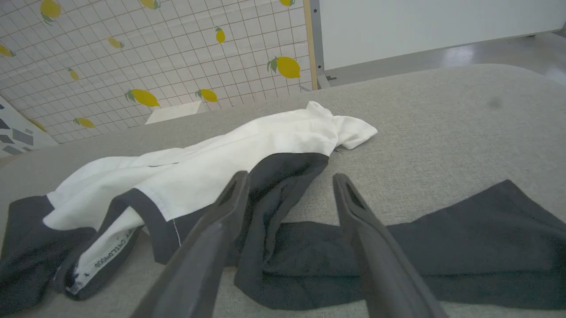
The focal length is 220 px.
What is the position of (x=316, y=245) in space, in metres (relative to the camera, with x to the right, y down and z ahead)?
(0.025, 0.066, 0.165)

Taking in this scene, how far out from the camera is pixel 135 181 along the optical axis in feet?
0.66

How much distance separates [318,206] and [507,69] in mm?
381

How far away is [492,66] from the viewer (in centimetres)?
33.5

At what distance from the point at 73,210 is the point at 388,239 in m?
0.25

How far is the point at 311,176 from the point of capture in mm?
191

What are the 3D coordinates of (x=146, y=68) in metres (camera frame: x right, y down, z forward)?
(-0.501, -0.330, 0.789)

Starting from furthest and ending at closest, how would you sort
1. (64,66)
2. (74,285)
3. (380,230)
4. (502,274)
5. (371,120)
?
1. (64,66)
2. (371,120)
3. (74,285)
4. (502,274)
5. (380,230)

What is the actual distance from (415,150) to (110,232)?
0.964 ft

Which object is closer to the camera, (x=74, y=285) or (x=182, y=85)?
(x=74, y=285)

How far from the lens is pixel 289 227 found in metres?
0.18

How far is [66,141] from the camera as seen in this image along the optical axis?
100.6 cm

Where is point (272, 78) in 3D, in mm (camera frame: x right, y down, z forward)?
(-43, -306, 838)

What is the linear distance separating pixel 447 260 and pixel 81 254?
11.22 inches

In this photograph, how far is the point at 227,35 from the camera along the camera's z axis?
0.72m

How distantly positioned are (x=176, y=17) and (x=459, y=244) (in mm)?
868

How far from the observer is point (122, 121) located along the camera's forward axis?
95.0cm

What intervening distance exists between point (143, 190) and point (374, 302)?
18.4cm

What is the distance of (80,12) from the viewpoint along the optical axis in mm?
647

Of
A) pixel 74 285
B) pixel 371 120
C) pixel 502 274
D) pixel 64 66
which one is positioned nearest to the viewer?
pixel 502 274

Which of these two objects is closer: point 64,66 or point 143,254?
point 143,254

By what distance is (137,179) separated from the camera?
0.20 m

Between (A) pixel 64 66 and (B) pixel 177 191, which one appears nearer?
(B) pixel 177 191
